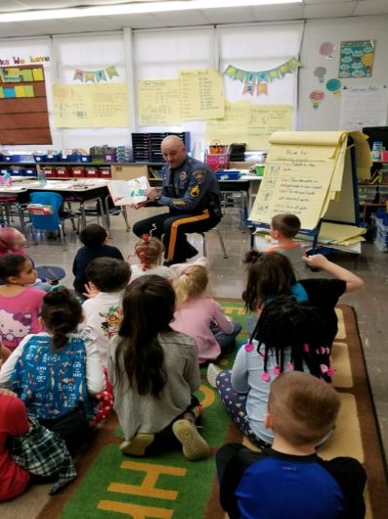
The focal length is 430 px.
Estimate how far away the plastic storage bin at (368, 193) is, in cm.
528.1
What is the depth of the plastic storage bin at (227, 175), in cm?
546.1
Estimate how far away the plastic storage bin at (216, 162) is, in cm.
657.0
